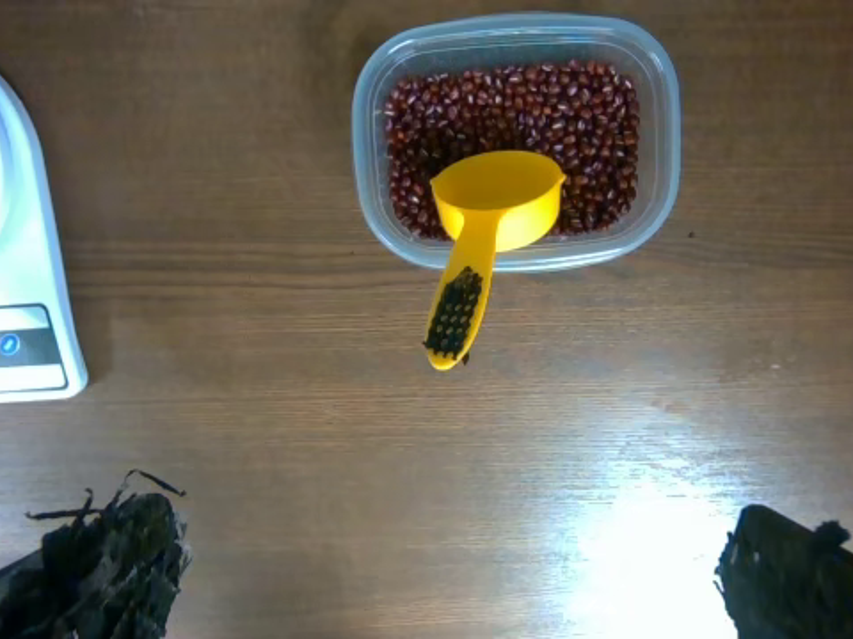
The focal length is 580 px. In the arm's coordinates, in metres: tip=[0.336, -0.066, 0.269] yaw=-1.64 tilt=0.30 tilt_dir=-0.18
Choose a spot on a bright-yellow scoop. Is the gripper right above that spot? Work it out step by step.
Bright-yellow scoop: pixel (491, 196)
Spot straight below the gripper: (449, 365)
Error right in the picture ≈ 0.020 m
Error up in the picture ≈ 0.070 m
Picture right, in the arm's axes = (cos(yaw), sin(yaw)) = (cos(-1.64), sin(-1.64)) = (-0.069, -0.998)
Picture up, in the arm's axes = (-sin(yaw), cos(yaw)) = (0.998, -0.069)
Move = error right * picture right + error up * picture up = 0.020 * (-0.069, -0.998) + 0.070 * (0.998, -0.069) = (0.068, -0.025) m
Goal = tip + move = (0.336, -0.066) + (0.068, -0.025) = (0.404, -0.091) m
Length of the move = sqrt(0.068^2 + (-0.025)^2) = 0.072 m
Lined up (within 0.02 m)? 0.072 >= 0.02, so no
